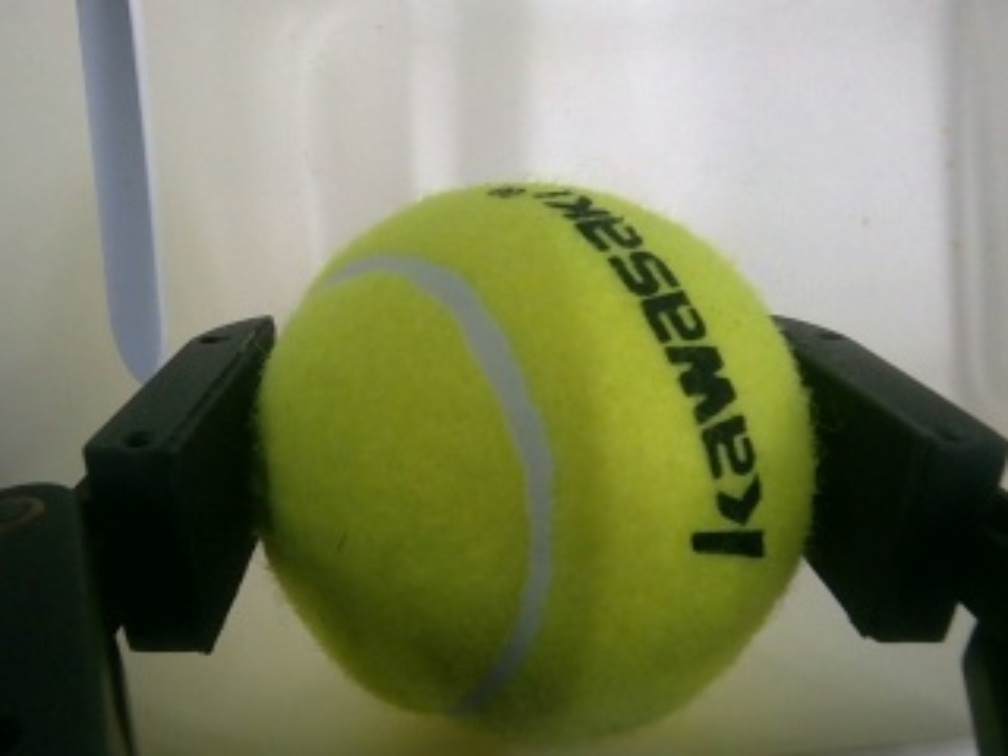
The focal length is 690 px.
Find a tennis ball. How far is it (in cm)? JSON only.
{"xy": [533, 420], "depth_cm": 6.5}
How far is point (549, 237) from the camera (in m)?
0.073
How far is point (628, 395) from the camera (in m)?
0.065
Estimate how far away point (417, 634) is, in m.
0.072
